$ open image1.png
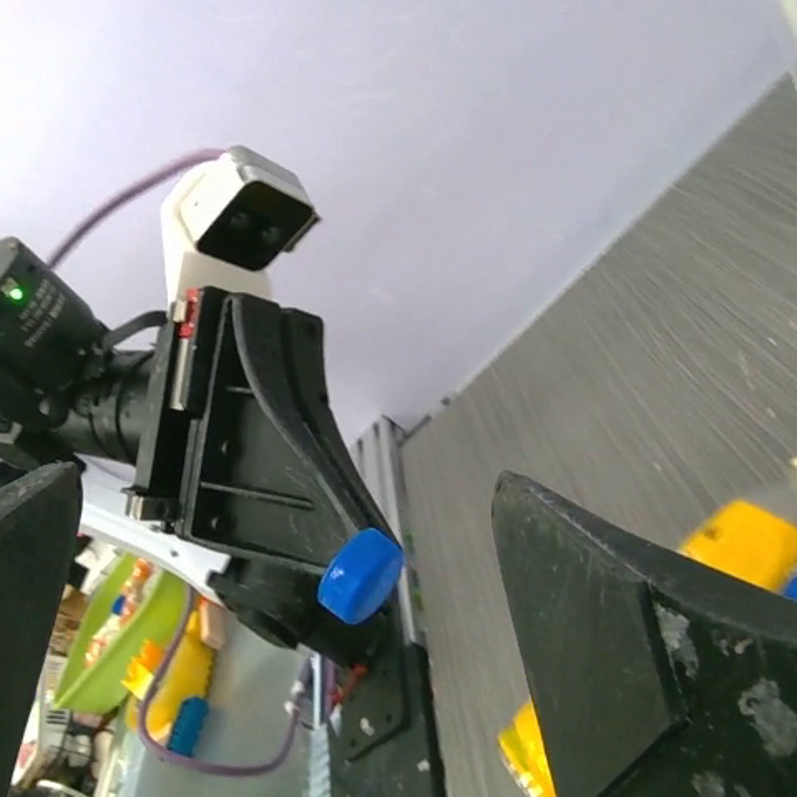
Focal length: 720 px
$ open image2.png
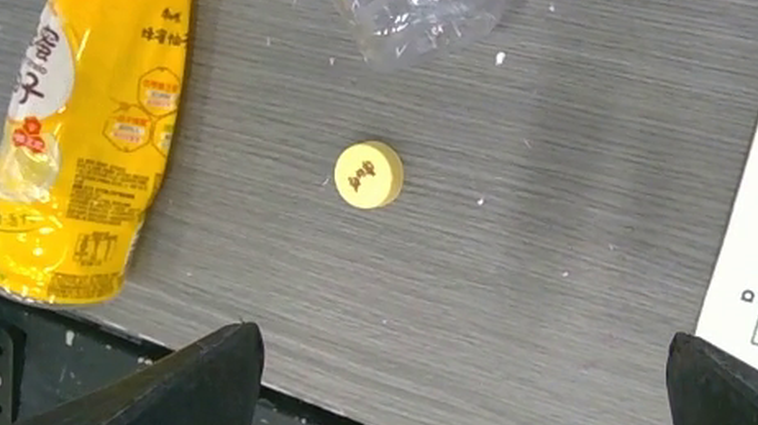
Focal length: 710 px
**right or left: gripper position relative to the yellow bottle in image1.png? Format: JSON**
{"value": "left"}

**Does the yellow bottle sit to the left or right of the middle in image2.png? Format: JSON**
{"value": "left"}

